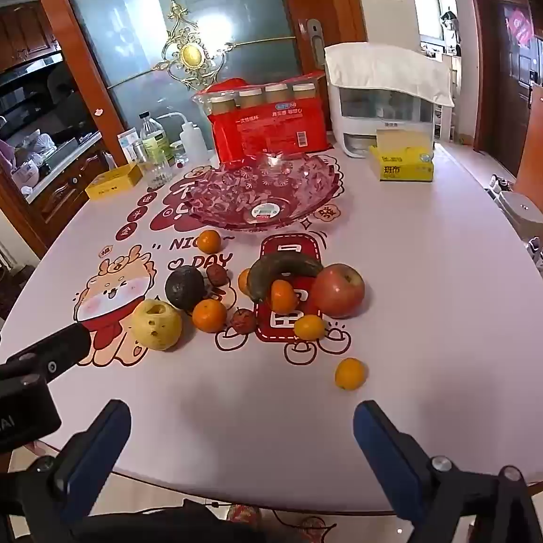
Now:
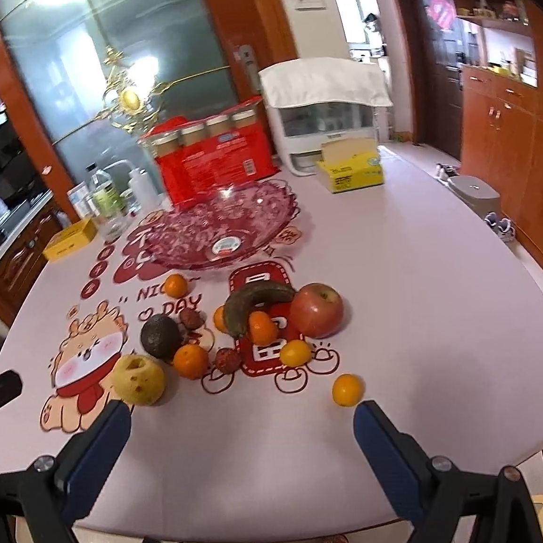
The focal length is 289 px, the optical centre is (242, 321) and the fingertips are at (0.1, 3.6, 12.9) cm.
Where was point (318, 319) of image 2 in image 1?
[338, 299]
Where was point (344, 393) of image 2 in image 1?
[347, 377]
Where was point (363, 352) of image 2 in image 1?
[376, 341]
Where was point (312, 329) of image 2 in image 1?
[330, 308]
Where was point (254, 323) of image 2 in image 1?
[276, 290]
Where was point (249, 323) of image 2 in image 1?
[271, 290]
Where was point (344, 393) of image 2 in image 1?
[347, 376]
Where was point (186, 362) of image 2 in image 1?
[205, 315]
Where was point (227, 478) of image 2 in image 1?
[223, 435]
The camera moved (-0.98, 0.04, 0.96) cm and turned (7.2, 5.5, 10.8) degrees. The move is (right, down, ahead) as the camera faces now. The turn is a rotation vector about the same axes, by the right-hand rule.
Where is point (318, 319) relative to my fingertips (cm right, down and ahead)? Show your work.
Match in image 1: (338, 299)
Lens distortion: too large to triangulate
Estimated depth ~ 32.2 cm
Right of the camera ~ 8.7 cm
Down from the camera ~ -0.2 cm
Offset = (right, down, depth) - fingertips = (8.7, -0.2, 32.2) - (0.1, 3.6, 12.9) = (8.6, -3.8, 19.3) cm
Between the fingers? no
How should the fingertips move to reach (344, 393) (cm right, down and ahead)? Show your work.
Match in image 1: (347, 377)
Lens distortion: small
With the camera's turn undone = (347, 377) rotated by (-7.2, -5.5, -10.8) degrees = (331, 395)
Disparity in x = 331 - 344 = -13 px
Pixels from centre = 331 - 242 = 89 px
Depth = (focal length * move right - pixels from centre * move ahead) / disparity = (289 * (-0.98) - 89 * 0.96) / (-13) = (-283.22 - 85.44) / (-13) = -368.66 / (-13) = 28.4 cm
Right of the camera ~ 10.8 cm
Down from the camera ~ 7.6 cm
Offset = (right, down, depth) - fingertips = (10.8, 7.6, 28.4) - (0.1, 3.6, 12.9) = (10.7, 4.0, 15.5) cm
Between the fingers? no
